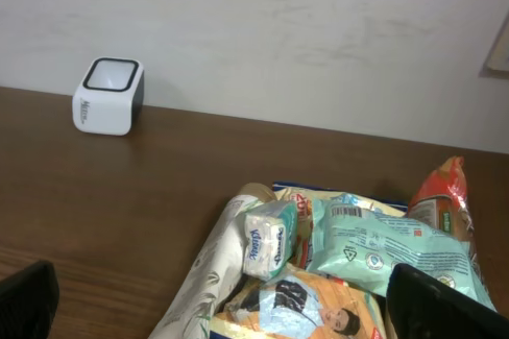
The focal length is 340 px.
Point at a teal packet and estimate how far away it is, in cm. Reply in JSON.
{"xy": [366, 240], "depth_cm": 25.1}
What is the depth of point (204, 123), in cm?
59.6
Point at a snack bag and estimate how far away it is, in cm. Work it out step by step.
Position in the image: (301, 309)
Opposite edges: (225, 305), (377, 305)
Size in pixels = 377 - 225 = 152 px
Physical size ≈ 10.5 cm
Distance from the camera = focal length × physical size / size in pixels = 340 × 10.5 / 152 = 23.5 cm
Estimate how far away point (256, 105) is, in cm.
62.2
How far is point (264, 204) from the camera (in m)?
0.308
